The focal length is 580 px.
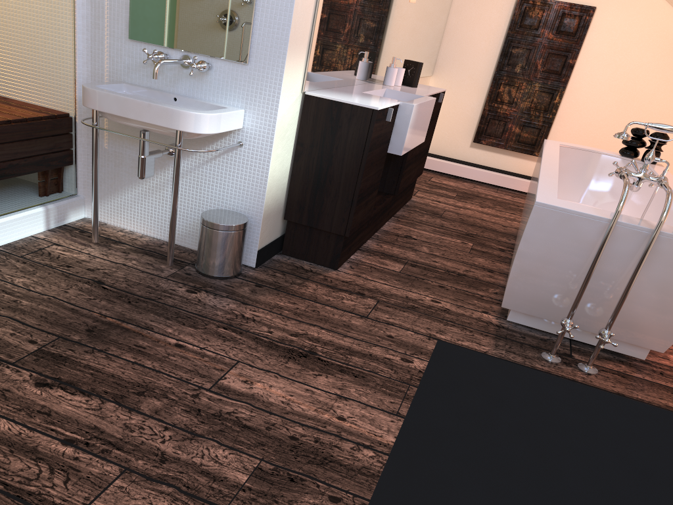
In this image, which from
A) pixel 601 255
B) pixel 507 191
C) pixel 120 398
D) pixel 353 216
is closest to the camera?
pixel 120 398

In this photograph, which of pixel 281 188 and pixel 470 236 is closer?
pixel 281 188

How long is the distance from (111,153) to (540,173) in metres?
2.16

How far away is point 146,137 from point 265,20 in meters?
0.71

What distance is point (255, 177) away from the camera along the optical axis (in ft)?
8.92

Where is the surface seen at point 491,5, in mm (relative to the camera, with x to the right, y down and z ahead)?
(1397, -2428, 5236)

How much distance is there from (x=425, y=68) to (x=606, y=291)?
3.33 meters

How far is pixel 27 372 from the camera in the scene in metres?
1.88

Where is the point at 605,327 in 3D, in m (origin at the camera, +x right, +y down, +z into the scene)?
(1.12, 0.22, 2.43)

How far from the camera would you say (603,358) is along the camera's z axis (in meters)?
2.65

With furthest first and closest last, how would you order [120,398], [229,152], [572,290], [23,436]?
[229,152]
[572,290]
[120,398]
[23,436]

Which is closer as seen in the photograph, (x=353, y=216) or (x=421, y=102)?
(x=353, y=216)

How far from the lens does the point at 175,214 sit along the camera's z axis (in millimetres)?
2560

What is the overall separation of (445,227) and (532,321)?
1.46m

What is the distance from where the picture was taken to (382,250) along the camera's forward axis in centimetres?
345

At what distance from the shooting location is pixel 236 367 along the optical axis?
2100mm

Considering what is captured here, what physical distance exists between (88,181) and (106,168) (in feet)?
0.50

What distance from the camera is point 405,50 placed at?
430cm

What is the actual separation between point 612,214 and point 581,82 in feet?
11.1

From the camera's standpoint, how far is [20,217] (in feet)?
8.89

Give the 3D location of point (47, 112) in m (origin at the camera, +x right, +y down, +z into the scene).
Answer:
(-1.34, -0.76, 2.71)

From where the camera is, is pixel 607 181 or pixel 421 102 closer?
pixel 421 102

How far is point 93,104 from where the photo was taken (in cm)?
246
